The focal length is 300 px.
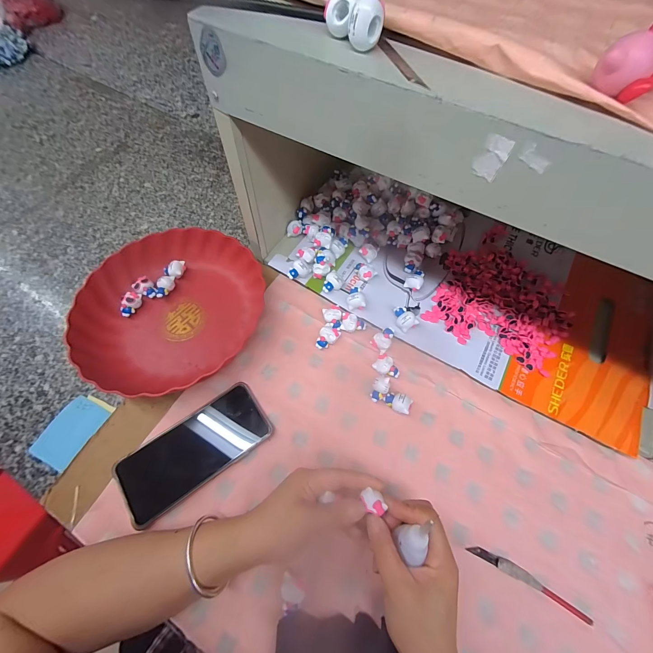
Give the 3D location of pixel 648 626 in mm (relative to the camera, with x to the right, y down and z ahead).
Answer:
(315, 293, 291)

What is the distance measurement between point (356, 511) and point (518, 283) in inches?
15.16

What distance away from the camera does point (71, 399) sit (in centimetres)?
36.9

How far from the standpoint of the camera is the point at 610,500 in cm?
34.1

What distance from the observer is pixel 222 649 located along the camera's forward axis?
0.272 m

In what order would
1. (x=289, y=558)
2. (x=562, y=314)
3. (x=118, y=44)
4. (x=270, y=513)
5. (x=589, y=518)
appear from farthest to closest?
1. (x=118, y=44)
2. (x=562, y=314)
3. (x=589, y=518)
4. (x=289, y=558)
5. (x=270, y=513)

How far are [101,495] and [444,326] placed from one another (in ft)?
1.490

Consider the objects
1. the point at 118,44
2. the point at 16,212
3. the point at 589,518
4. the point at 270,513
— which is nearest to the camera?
the point at 270,513

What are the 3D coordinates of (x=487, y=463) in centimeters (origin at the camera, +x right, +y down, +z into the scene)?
(19.0, 16.2, 35.1)

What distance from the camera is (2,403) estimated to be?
1.187 feet

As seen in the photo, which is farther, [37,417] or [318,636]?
[37,417]

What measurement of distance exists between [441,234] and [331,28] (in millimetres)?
301

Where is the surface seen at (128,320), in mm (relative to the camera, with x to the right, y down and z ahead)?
(-278, -9, 417)

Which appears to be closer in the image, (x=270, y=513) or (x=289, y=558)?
(x=270, y=513)

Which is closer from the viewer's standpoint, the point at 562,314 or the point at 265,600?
the point at 265,600

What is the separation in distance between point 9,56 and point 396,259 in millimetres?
978

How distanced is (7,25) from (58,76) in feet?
0.541

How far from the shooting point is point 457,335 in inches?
16.00

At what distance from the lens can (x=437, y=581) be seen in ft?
0.776

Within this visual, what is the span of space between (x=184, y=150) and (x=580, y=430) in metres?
0.779

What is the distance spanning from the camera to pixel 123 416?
358 mm

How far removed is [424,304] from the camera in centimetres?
42.8

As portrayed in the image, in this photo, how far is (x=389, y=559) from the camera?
25.0 cm
